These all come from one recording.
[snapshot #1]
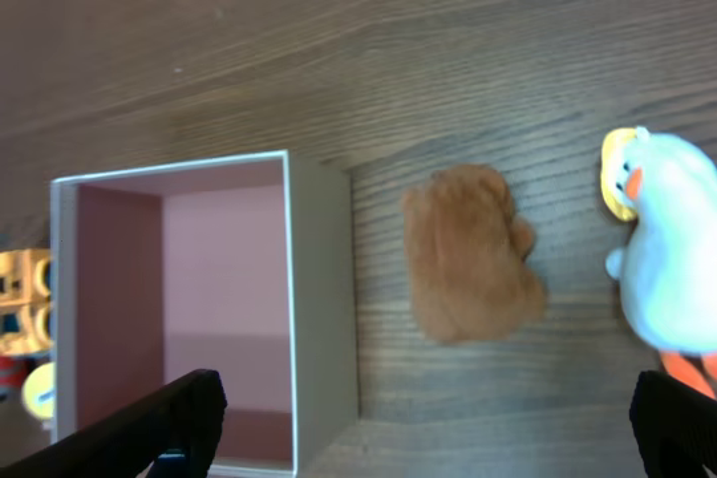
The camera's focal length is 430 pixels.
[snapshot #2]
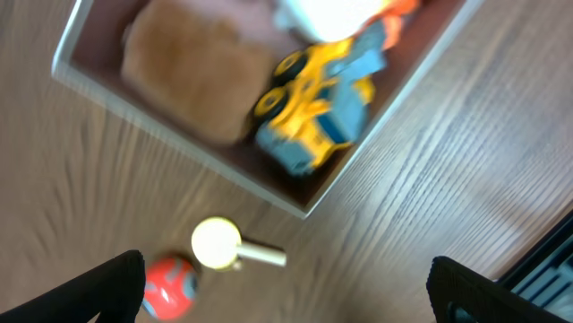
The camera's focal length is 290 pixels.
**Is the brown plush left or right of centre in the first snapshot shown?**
Right.

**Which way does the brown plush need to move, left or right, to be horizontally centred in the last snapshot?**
Right.

